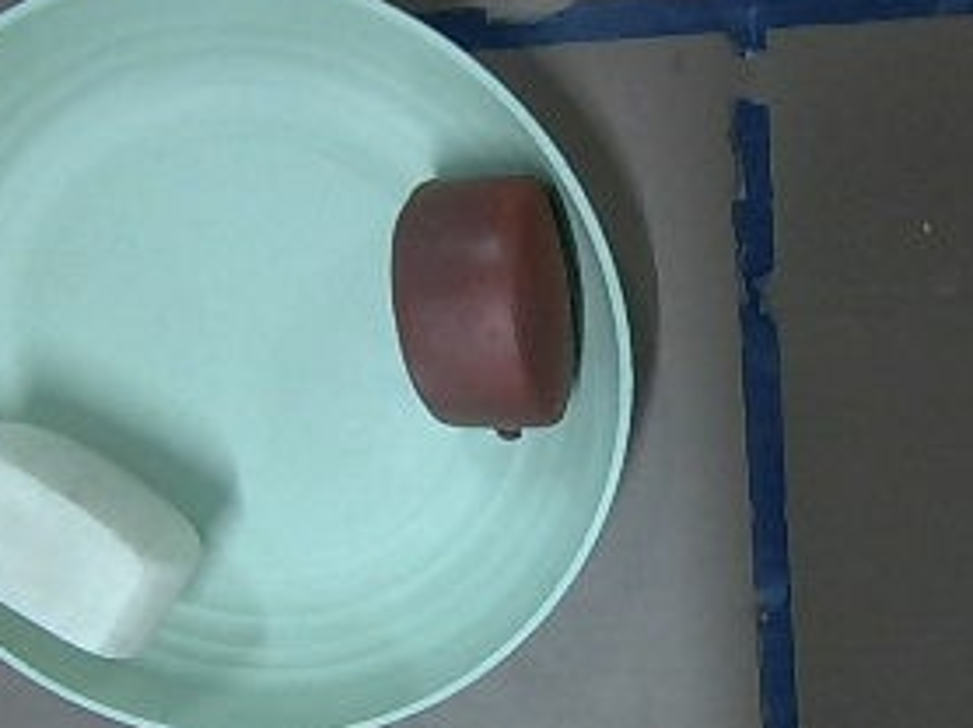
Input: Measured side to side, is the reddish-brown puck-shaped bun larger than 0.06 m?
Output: No
